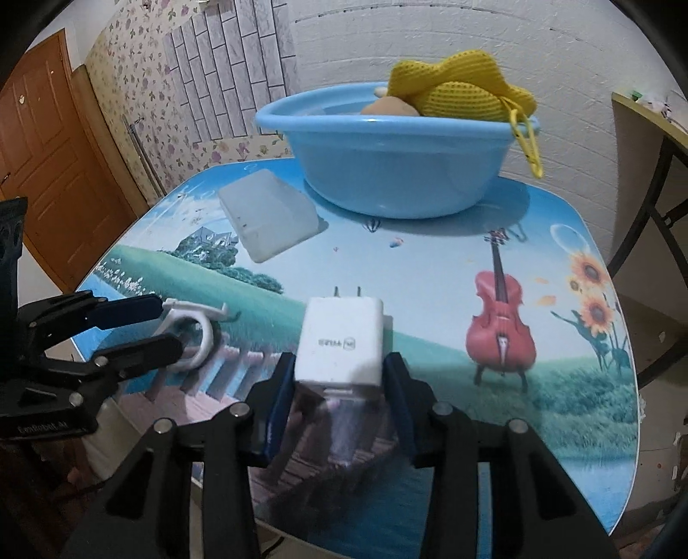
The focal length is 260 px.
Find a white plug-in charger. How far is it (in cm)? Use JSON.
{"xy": [340, 344], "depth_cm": 11.3}
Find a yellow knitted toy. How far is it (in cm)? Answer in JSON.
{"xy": [464, 86], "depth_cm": 10.8}
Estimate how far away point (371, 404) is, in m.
0.118
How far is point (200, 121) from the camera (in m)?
0.843
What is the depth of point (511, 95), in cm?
10.3
